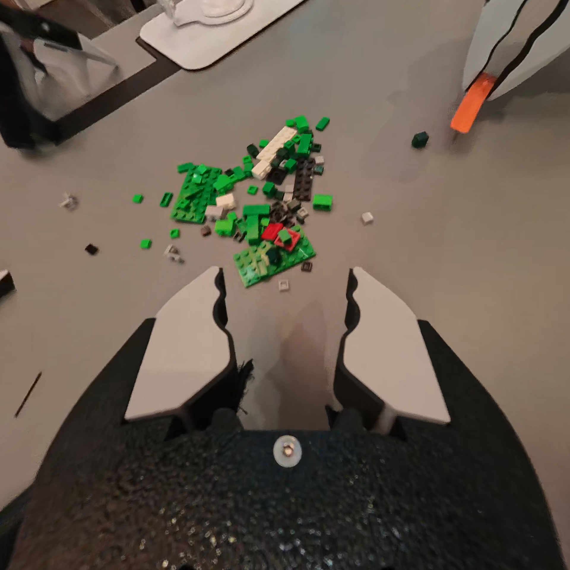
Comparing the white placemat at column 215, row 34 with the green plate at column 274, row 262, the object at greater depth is the white placemat.
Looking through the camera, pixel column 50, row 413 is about 20.7 centimeters away.
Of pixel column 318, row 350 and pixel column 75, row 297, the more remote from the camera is pixel column 75, row 297.
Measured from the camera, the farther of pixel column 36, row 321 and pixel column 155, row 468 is pixel column 36, row 321.
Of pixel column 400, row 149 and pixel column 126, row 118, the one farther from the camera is pixel column 126, row 118.
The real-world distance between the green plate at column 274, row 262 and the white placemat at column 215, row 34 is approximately 35.6 centimeters.
